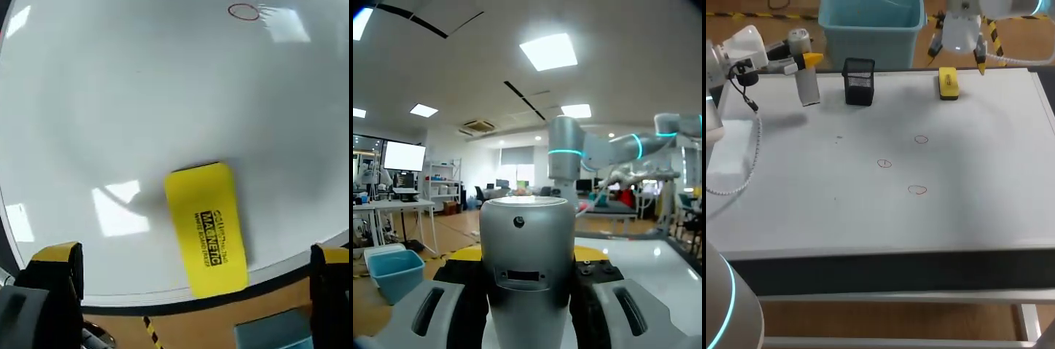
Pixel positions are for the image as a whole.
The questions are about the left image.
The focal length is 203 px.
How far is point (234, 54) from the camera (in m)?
0.168
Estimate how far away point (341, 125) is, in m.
0.170
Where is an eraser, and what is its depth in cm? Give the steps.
Position in the image: (205, 228)
Edge pixels: (177, 237), (240, 224)
Apparent size = sqrt((240 - 177)^2 + (237 - 224)^2) = 64 px
Real size: about 4.7 cm
Depth = focal length * real size / apparent size = 203 * 4.7 / 64 = 14.9 cm
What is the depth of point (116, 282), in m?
0.166
